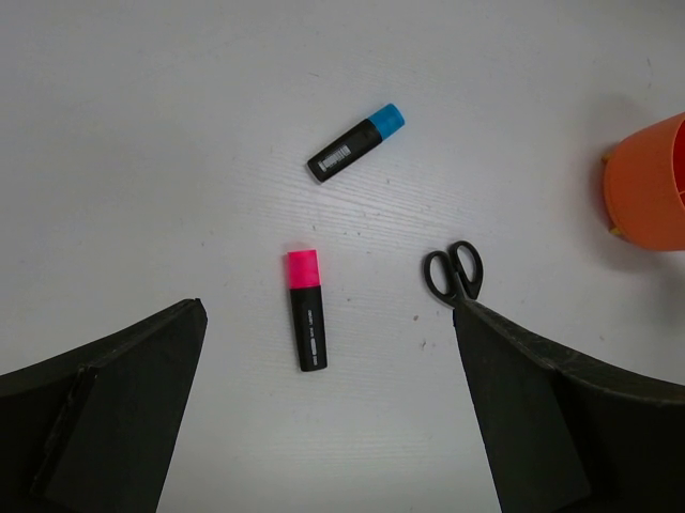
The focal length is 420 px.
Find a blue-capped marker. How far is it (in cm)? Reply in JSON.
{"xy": [350, 146], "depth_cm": 38.6}
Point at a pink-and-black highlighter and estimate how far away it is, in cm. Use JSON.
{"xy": [303, 264], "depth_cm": 36.0}
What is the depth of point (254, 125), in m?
0.374
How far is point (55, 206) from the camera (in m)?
0.319
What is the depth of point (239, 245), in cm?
36.0
